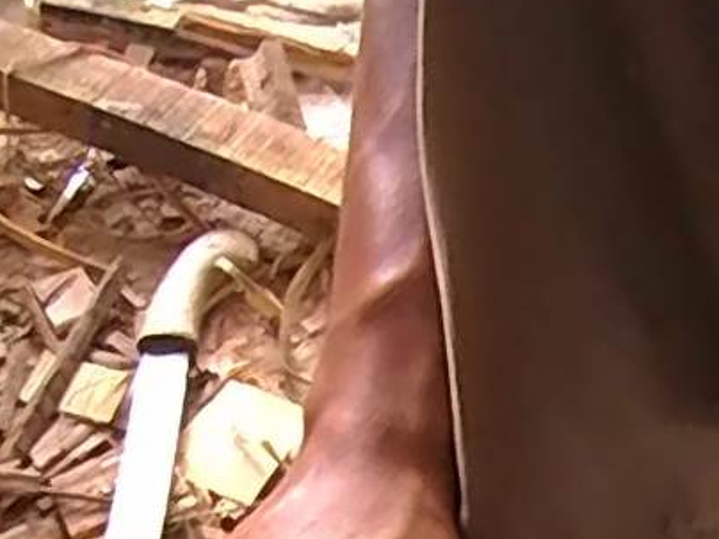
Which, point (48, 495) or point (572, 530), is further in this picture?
point (48, 495)

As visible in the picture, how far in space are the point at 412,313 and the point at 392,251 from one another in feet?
0.08

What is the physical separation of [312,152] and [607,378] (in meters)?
0.55

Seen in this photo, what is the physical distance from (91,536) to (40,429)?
0.281 feet

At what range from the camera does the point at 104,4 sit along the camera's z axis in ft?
3.29

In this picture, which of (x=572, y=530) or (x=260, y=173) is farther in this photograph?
(x=260, y=173)

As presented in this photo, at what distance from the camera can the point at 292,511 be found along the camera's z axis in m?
0.30

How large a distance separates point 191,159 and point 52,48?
0.16 m

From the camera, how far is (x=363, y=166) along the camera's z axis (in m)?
0.37

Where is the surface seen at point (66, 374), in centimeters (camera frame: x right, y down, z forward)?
(-18.6, 6.7, 66.4)

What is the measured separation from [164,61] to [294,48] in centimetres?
12.4

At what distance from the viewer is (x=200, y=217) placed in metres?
0.83

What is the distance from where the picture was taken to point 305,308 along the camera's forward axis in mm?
750

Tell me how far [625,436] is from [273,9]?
0.93m

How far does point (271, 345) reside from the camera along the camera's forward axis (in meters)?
0.73

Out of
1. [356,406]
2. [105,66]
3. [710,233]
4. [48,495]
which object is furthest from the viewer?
[105,66]

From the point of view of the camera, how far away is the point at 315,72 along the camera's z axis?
99.4 centimetres

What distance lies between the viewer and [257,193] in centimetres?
80.0

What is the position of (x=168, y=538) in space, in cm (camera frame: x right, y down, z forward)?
(-10.5, 14.8, 57.9)

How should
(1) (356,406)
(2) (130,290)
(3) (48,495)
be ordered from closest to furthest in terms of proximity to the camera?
(1) (356,406) → (3) (48,495) → (2) (130,290)

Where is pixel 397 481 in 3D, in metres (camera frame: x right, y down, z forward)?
(0.011, 0.061, 0.311)

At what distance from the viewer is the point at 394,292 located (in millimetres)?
336

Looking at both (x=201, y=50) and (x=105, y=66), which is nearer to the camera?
(x=105, y=66)
